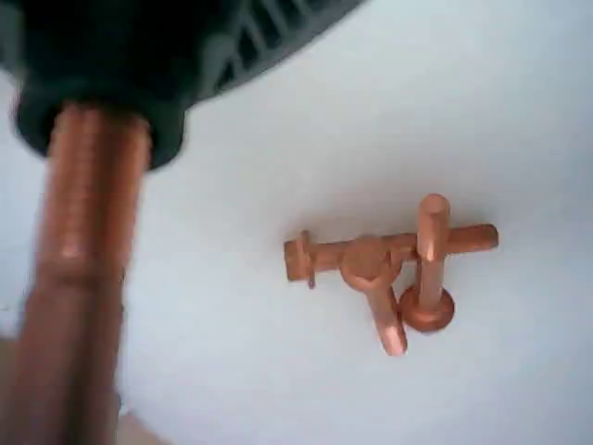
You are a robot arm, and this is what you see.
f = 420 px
Q1. distance from camera to the spot at pixel <406, 378> (cm)?
A1. 20.5 centimetres.

Q2. If you measured from the camera, how much farther would the spot at pixel <430, 379> be than the spot at pixel <337, 363> (cm)?
A2. 3.1 centimetres.

Q3. How far is the spot at pixel <215, 412> from where the picture was taken (cm)?
A3. 20.5 centimetres.

Q4. Camera-to-spot at pixel <501, 392> range (cm)?
A4. 20.8 centimetres.

Q5. Depth reading at the spot at pixel <232, 413> (cm)?
A5. 20.4 centimetres.

